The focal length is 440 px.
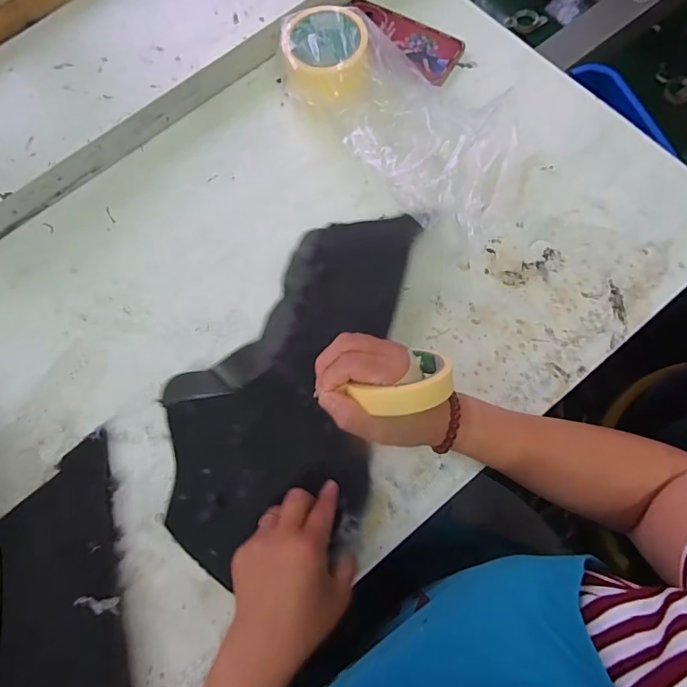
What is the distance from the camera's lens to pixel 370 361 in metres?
0.341

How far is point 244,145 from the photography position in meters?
0.542

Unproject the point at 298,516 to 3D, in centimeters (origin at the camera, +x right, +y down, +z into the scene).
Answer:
(-3.8, 14.4, 37.0)

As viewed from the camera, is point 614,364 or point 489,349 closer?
point 489,349

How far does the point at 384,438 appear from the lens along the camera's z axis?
1.139ft

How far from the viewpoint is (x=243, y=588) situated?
0.348m

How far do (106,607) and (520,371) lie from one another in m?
0.437

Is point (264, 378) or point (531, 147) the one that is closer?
point (264, 378)

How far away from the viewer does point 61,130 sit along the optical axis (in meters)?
0.524

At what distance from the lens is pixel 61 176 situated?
523 mm

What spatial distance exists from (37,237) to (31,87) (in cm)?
18.9

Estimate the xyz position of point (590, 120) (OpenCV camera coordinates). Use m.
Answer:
(0.280, -0.252, 0.503)

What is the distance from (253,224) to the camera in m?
0.519

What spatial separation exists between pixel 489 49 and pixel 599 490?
1.740 ft

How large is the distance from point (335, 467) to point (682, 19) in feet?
5.712

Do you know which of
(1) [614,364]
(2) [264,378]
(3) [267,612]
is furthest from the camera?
(1) [614,364]

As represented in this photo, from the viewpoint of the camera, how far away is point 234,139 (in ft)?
1.789

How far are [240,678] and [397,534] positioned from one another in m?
0.167

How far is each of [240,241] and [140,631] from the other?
401 millimetres

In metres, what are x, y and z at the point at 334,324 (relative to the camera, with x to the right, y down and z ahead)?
(-0.010, -0.020, 0.455)

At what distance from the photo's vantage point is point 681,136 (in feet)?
4.354

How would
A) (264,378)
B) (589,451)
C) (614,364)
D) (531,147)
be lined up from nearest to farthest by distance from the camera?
(589,451)
(264,378)
(531,147)
(614,364)

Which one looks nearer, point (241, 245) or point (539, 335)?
point (539, 335)
